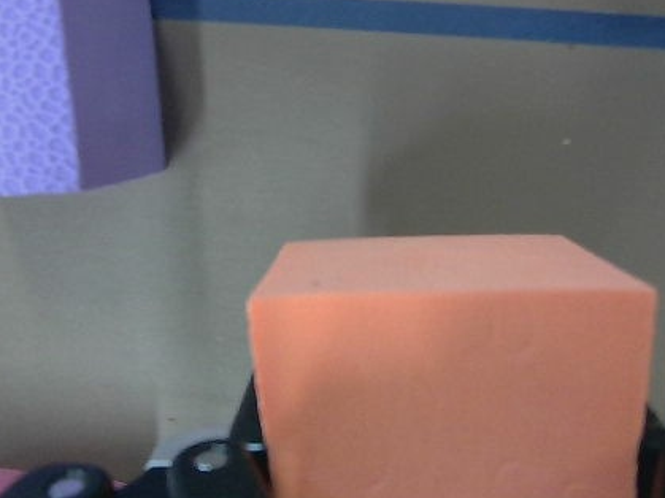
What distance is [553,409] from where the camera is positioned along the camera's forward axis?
4.82 inches

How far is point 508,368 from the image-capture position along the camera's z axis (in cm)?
12.1

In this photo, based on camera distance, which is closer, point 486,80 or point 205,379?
point 486,80

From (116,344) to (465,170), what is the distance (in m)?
0.130

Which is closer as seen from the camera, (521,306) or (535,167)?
(521,306)

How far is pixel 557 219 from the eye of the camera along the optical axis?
22.8cm

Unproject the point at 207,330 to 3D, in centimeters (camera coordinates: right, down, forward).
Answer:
(-4.1, 2.7, 25.1)

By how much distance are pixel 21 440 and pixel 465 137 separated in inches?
7.23

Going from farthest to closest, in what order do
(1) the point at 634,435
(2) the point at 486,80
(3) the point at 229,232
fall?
(3) the point at 229,232 → (2) the point at 486,80 → (1) the point at 634,435

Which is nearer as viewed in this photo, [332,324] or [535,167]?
[332,324]

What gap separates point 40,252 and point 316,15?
0.396 feet

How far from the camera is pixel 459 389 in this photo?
4.84 inches

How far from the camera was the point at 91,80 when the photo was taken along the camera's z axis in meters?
0.186

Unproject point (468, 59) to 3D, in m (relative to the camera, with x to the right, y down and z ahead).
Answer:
(0.042, -0.058, 0.222)

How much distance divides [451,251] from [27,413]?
17.7 cm

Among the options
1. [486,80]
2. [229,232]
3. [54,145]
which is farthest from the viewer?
[229,232]

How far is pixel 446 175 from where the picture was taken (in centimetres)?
23.0

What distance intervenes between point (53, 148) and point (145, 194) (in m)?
0.067

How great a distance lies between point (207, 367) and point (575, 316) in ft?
0.525

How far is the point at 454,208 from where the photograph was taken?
232mm

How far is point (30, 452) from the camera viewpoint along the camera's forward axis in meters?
0.268

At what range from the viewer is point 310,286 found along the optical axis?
0.126 metres

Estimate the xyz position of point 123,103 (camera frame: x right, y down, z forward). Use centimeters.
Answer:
(-5.7, -4.0, 20.6)
